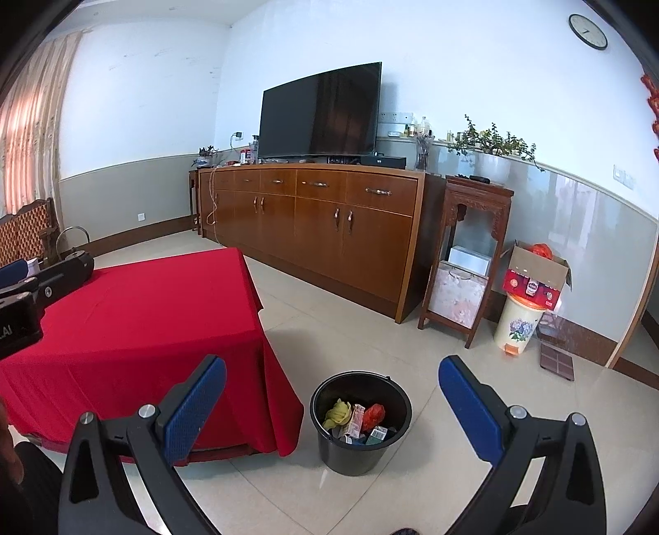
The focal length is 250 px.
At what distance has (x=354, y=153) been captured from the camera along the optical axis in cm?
145.2

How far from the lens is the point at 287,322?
4.099 ft

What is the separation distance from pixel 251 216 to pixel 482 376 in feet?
6.071

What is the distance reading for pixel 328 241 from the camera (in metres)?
1.444

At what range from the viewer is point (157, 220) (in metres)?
2.446

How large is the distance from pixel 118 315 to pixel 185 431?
568 mm

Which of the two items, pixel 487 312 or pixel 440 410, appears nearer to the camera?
pixel 440 410

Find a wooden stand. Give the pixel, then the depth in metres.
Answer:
(465, 263), 1.188 metres

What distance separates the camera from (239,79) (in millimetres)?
2077

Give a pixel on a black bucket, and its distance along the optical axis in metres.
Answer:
(360,424), 0.613 metres

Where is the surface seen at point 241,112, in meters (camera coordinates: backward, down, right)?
(-2.209, -1.906, -1.006)

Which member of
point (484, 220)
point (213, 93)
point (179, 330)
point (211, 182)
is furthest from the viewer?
point (213, 93)

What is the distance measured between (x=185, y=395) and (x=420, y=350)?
116.7 centimetres

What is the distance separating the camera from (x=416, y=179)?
3.337ft

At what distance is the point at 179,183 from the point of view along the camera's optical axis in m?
2.488

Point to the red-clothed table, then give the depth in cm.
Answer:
(136, 312), 44.7 cm

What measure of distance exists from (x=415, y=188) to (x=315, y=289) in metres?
0.872

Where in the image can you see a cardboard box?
(537, 275)

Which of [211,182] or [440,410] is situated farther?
[211,182]

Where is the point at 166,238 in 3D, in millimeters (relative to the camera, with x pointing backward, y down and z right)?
(-2494, -547, -1955)

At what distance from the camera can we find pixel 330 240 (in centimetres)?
143.2
